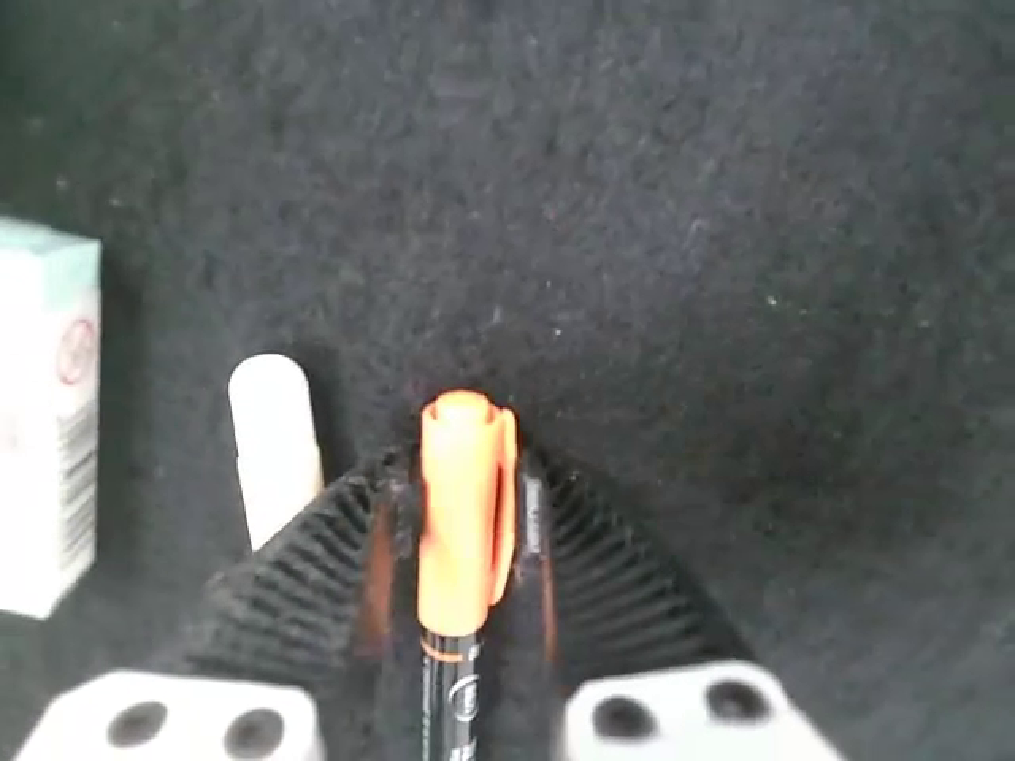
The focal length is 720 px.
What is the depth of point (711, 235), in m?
0.107
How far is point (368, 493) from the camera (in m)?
0.110
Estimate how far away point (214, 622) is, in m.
0.089
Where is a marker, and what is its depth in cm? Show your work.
Location: (470, 436)
Endpoints: (419, 574), (508, 576)
Span in the image = √((508 − 419)² + (576 − 574)²) = 89 px
Physical span ≈ 1.6 cm
Distance = focal length × physical span / span in the image = 720 × 1.6 / 89 = 12.9 cm
